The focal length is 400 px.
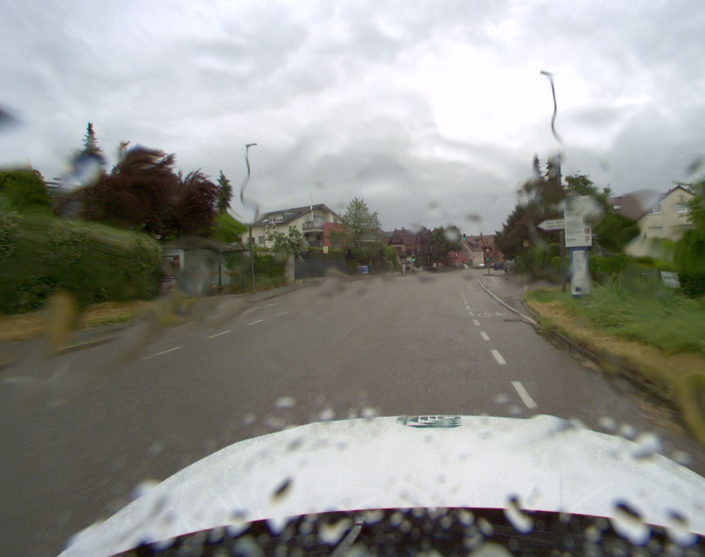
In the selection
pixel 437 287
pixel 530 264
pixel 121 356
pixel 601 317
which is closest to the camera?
pixel 601 317

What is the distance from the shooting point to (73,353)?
8202 millimetres

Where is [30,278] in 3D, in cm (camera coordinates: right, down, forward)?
(-872, -4, 1292)

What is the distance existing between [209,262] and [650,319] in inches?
818

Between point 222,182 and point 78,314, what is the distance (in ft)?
87.9

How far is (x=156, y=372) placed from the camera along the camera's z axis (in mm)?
6584

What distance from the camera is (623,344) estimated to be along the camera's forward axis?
5.59 metres

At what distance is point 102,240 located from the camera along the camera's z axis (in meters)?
15.1

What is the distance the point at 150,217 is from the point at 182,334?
10392mm

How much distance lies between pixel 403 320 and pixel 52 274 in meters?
10.4

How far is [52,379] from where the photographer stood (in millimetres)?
6445

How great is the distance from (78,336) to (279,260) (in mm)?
20275

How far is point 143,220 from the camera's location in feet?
60.0

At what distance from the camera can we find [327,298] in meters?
20.4

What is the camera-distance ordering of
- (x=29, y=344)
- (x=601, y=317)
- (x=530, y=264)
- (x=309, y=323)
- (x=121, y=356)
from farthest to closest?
(x=530, y=264), (x=309, y=323), (x=29, y=344), (x=121, y=356), (x=601, y=317)

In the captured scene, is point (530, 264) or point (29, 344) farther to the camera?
point (530, 264)

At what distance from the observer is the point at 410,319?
1144 centimetres

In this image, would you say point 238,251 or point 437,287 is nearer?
point 238,251

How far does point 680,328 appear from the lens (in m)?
4.85

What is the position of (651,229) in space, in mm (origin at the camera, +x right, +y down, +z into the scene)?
(36989, -5872, 43701)

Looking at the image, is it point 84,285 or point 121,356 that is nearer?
point 121,356

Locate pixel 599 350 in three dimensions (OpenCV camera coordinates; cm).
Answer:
(387, 113, 572)

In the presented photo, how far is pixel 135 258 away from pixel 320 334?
10.3 m
